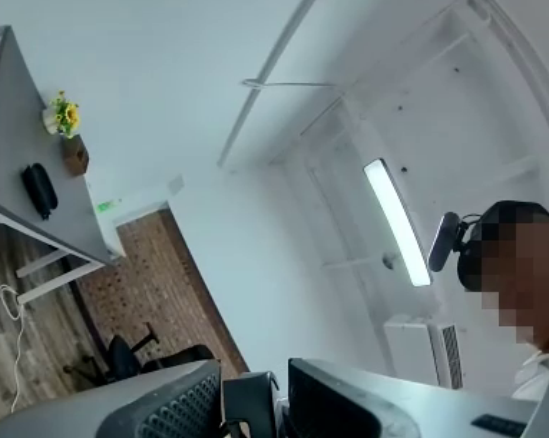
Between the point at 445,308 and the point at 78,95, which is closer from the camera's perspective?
the point at 78,95

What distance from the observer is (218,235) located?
2.479 meters

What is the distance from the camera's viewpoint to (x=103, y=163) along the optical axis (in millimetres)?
1405

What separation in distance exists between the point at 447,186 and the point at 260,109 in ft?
6.087

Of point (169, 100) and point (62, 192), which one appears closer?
point (62, 192)

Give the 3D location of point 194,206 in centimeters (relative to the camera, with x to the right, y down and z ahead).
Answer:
(-93.3, -16.0, 245.2)

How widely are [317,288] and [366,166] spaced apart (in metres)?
1.742

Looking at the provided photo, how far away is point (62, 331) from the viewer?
3.850ft

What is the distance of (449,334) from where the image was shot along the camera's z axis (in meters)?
1.565

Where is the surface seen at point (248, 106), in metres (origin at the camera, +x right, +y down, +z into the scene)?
(-0.201, -0.952, 1.763)

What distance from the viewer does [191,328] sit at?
84.89 inches

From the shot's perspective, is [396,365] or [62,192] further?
[396,365]

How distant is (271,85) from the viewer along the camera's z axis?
159.6cm

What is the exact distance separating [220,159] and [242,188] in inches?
19.81

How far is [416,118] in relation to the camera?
1.881 meters

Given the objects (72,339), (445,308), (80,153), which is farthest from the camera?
(445,308)

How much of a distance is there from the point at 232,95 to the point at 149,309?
2.264m

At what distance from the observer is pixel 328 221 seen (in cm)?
281.8

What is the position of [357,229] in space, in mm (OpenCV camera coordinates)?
(1026, 114, 2625)

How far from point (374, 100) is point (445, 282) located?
1.918 metres

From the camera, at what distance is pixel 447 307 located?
186.3 centimetres

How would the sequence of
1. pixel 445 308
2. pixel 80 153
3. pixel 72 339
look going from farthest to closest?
1. pixel 445 308
2. pixel 72 339
3. pixel 80 153

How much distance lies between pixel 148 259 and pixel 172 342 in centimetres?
100.0
